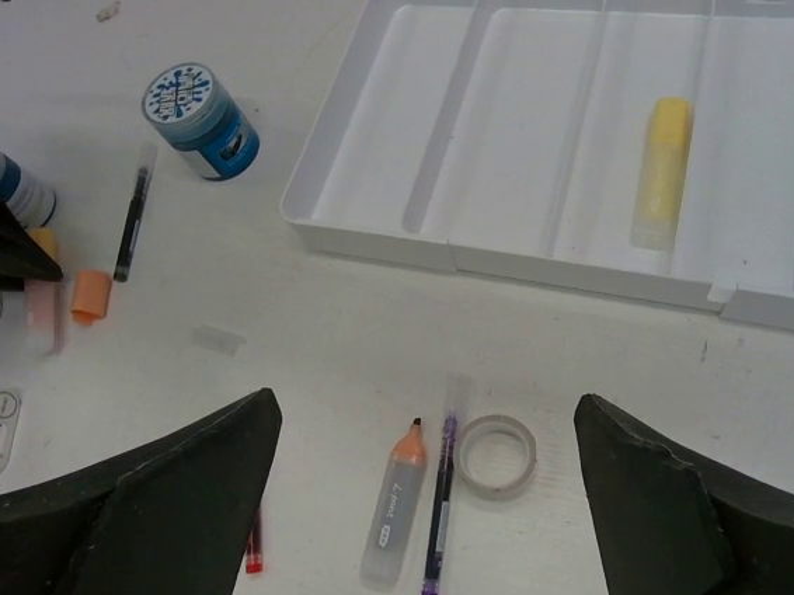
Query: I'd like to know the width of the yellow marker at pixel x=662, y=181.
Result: roughly 27 millimetres
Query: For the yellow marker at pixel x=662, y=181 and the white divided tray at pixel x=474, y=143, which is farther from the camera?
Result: The white divided tray lies farther out.
